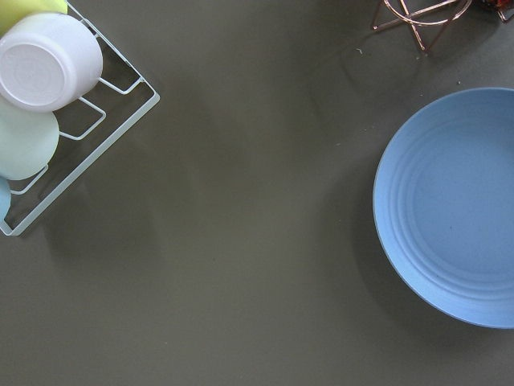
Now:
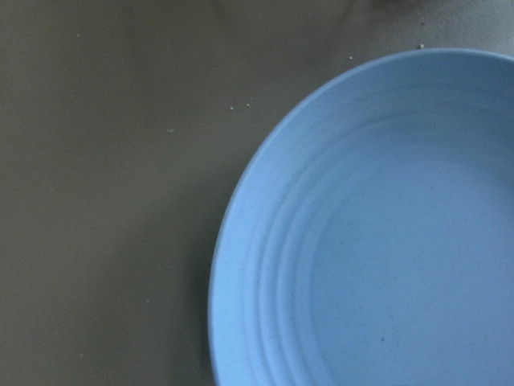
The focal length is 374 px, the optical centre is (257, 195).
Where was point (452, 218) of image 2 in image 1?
[482, 168]
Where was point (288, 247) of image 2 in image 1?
[401, 189]
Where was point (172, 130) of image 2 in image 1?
[339, 144]
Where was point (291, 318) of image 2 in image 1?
[406, 221]
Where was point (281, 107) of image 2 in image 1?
[389, 125]
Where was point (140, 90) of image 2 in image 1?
[322, 127]
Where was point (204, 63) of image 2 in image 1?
[349, 110]
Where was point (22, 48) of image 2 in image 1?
[268, 116]
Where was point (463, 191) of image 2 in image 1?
[487, 154]
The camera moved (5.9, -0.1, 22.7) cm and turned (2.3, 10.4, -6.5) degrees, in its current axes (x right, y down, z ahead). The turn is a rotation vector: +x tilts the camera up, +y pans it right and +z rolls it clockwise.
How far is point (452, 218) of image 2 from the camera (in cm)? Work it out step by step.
Same point in image 1: (482, 168)
Lens distortion: small
Corrected for the turn = (482, 168) rotated by (-2.3, -10.4, 6.5) degrees = (398, 205)
Shift in x = 398 - 452 = -54 px
Pixels from centre = 398 - 257 = 141 px
Depth = (focal length * move right - pixels from centre * move ahead) / shift = (374 * 5.9 - 141 * 22.7) / (-54) = (2206.6 - 3200.7) / (-54) = -994.1 / (-54) = 18.4 cm
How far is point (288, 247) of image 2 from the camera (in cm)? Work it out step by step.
Same point in image 1: (401, 189)
Lens distortion: small
Corrected for the turn = (401, 189) rotated by (-2.3, -10.4, 6.5) degrees = (327, 216)
Shift in x = 327 - 288 = 39 px
Pixels from centre = 327 - 257 = 70 px
Depth = (focal length * move right - pixels from centre * move ahead) / shift = (374 * 5.9 - 70 * 22.7) / 39 = (2206.6 - 1589) / 39 = 617.6 / 39 = 15.8 cm
